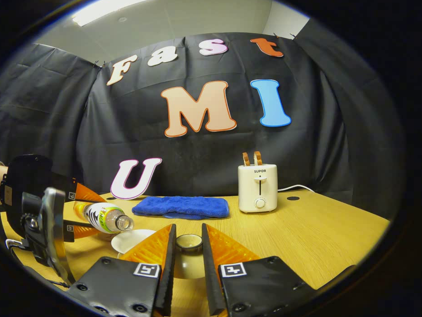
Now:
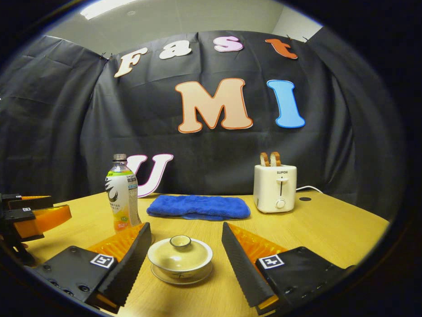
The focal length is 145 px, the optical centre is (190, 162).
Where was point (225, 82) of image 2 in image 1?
[209, 85]
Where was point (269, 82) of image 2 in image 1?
[253, 82]
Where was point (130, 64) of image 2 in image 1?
[121, 72]
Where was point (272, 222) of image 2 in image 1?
[251, 222]
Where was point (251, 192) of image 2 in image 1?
[237, 193]
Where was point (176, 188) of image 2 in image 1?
[167, 190]
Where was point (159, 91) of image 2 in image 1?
[147, 97]
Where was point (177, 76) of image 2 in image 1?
[163, 83]
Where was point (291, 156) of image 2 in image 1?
[278, 155]
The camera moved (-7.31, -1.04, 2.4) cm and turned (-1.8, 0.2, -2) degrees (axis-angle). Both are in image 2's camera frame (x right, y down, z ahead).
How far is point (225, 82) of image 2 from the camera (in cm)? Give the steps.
Same point in image 1: (209, 85)
Lens distortion: too large to triangulate
Depth by eye ≈ 69.5 cm
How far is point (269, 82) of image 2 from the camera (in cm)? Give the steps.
Same point in image 1: (253, 82)
Lens distortion: too large to triangulate
Depth by eye ≈ 61.4 cm
